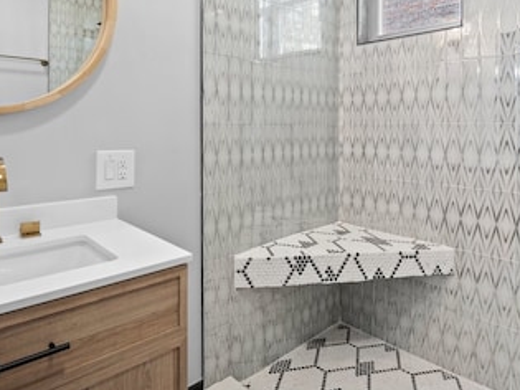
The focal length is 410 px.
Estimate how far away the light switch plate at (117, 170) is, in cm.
143.8
